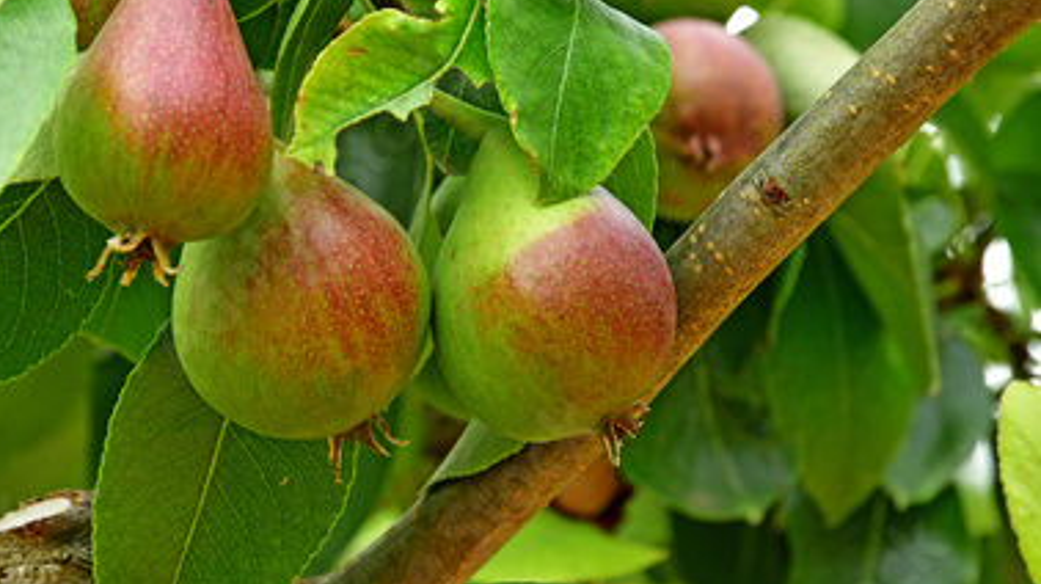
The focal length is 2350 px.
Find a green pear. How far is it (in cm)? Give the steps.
Location: (549, 304)
Edges: (488, 133), (590, 428)
Span in the image = √((590 - 488)² + (428 - 133)²) = 312 px
Actual span ≈ 7.0 cm
Depth = focal length · actual span / span in the image = 2350 · 7.0 / 312 = 52.7 cm
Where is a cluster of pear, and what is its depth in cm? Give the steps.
Location: (340, 254)
Edges: (64, 89), (632, 403)
Span in the image = √((632 - 64)² + (403 - 89)²) = 649 px
Actual span ≈ 14.4 cm
Depth = focal length · actual span / span in the image = 2350 · 14.4 / 649 = 52.1 cm
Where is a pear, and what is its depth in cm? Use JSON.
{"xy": [169, 106], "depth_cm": 48.4}
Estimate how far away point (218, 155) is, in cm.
48.8
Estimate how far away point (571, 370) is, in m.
0.523
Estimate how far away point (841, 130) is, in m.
0.565
